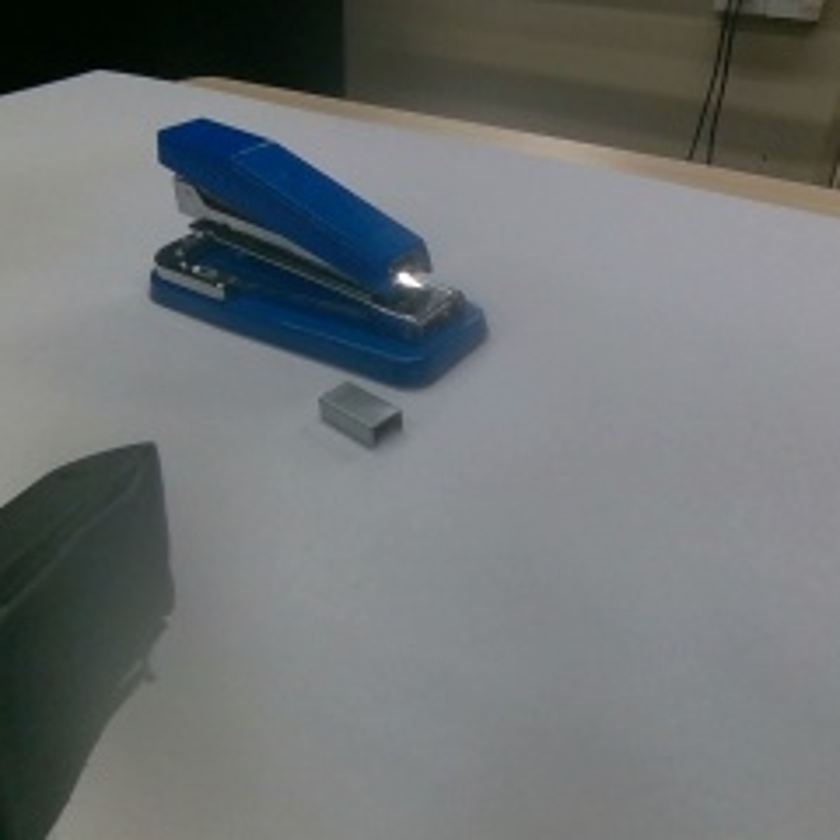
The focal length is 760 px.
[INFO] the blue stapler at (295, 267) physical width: 5.8 centimeters
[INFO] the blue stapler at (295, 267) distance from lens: 27.0 centimeters
